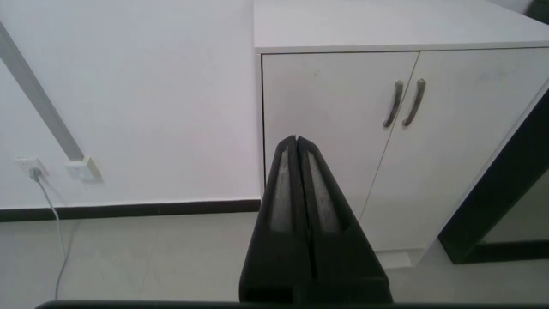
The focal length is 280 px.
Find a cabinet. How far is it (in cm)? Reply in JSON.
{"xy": [377, 103], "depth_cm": 48.8}
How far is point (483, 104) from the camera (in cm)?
50.6
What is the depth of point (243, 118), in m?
0.824
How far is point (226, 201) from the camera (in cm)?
106.3
